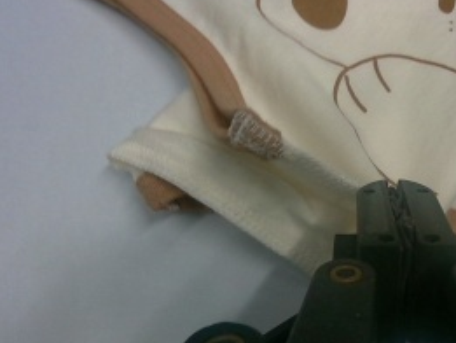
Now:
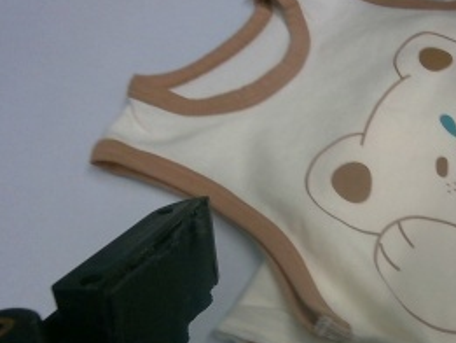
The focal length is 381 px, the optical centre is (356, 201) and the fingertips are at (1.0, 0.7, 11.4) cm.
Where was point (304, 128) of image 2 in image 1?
out of view
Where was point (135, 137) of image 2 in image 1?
out of view
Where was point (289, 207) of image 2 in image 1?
[228, 17]
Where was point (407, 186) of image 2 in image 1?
[395, 18]
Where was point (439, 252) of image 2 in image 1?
[424, 101]
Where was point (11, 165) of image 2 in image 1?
out of view
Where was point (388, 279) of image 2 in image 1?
[349, 116]
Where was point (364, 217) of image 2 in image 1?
[329, 46]
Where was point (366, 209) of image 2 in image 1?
[333, 37]
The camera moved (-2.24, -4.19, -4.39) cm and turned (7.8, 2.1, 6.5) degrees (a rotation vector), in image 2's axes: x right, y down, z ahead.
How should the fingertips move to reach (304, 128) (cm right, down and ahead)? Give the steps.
In image 1: out of view, so can't triangulate
Depth by eye ≈ 21.1 cm
Right of the camera = (x - centre x) × depth / focal length = (304 - 356) × 21.1 / 381 = -2.9 cm
Down from the camera = (y - centre y) × depth / focal length = (128 - 201) × 21.1 / 381 = -4.0 cm
Offset = (right, down, depth) - fingertips = (-2.9, -4.0, 21.1) - (1.0, 0.7, 11.4) = (-3.9, -4.7, 9.7) cm
Between the fingers? no
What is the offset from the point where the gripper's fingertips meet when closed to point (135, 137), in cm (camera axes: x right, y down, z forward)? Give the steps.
In image 1: out of view, so can't triangulate
Depth by eye ≈ 19.3 cm
Right of the camera = (x - centre x) × depth / focal length = (135 - 356) × 19.3 / 381 = -11.2 cm
Down from the camera = (y - centre y) × depth / focal length = (137 - 201) × 19.3 / 381 = -3.2 cm
Offset = (right, down, depth) - fingertips = (-11.2, -3.2, 19.3) - (1.0, 0.7, 11.4) = (-12.2, -3.9, 7.9) cm
Between the fingers? no
